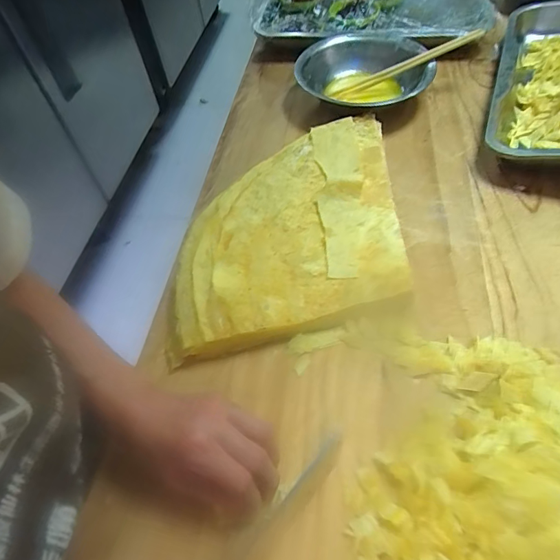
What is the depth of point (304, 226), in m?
0.442
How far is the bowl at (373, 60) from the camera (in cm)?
59.7
